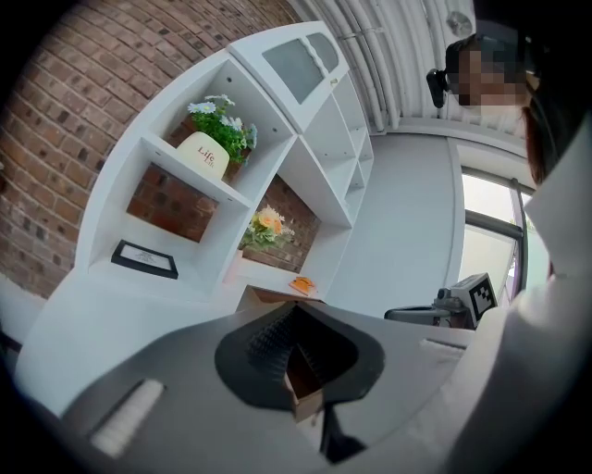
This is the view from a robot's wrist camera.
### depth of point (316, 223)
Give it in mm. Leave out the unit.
1138

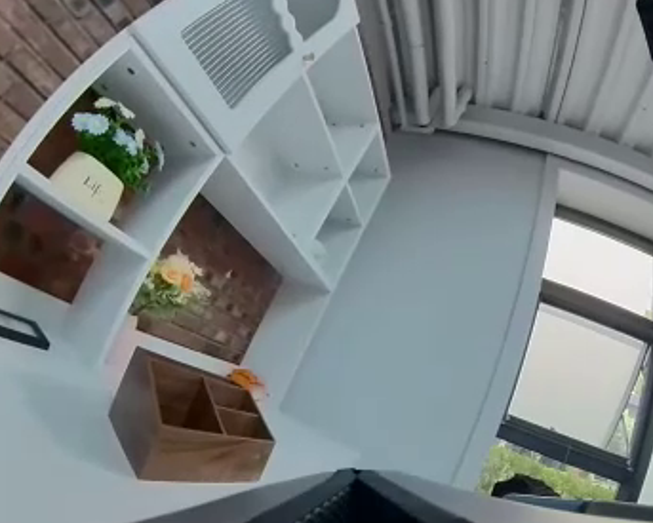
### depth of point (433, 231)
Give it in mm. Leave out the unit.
1492

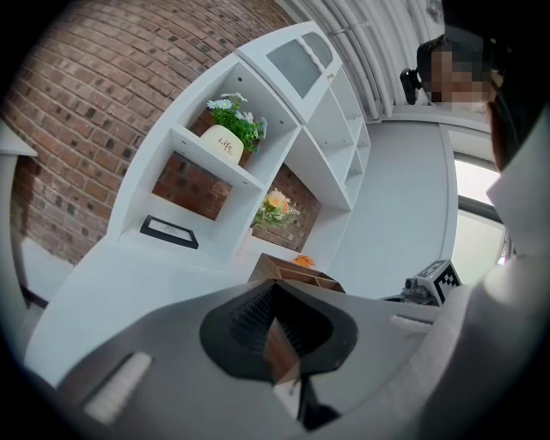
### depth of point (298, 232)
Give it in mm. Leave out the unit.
1029

